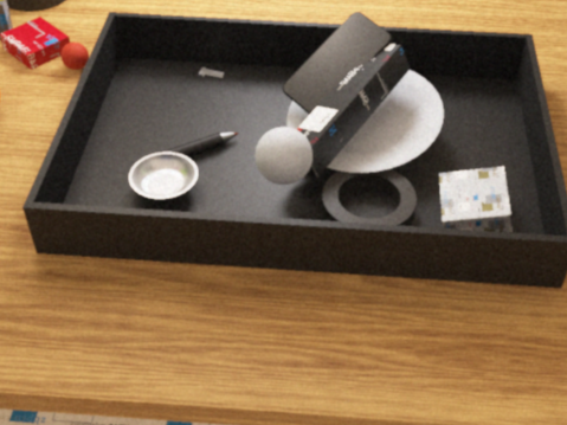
the bowl at x=163, y=175 range from camera: 105 cm
the spot at pixel x=458, y=145 camera distance: 111 cm
distance camera to the marker at x=203, y=145: 108 cm
estimated depth of the box at x=352, y=105: 103 cm
camera-nearest of the spot at pixel x=334, y=134 and the spot at pixel x=489, y=64: The spot at pixel x=334, y=134
the marker at x=203, y=145 → the box at x=352, y=105 length: 20 cm
lens-to-spot at pixel x=217, y=114 distance: 115 cm
